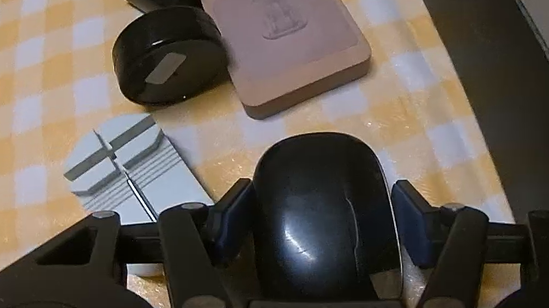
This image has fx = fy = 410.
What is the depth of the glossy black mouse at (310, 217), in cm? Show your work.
Physical span ≈ 4.6 cm
Edges: (255, 220), (392, 214)
Apparent span = √((392 - 255)² + (220 - 214)²) = 137 px
Depth = focal length · physical span / apparent span = 410 · 4.6 / 137 = 13.8 cm
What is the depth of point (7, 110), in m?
0.168
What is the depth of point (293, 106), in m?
0.183
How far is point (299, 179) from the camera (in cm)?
13.3
